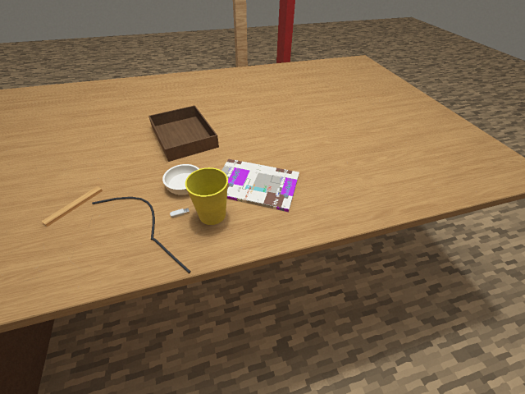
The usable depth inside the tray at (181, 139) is 0.04 m.
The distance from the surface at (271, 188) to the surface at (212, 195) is 0.20 m.
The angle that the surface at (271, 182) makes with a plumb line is 90 deg.
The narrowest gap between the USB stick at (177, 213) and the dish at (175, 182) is 0.05 m.
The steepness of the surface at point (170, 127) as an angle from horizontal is 1 deg.
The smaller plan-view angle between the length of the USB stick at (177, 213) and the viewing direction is 66 deg.
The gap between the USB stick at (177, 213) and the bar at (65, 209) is 0.21 m.
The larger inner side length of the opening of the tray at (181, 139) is 0.20 m.
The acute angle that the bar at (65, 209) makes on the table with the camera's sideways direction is 57 deg.
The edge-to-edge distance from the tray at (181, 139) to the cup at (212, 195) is 0.21 m.
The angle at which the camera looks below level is 46 deg.
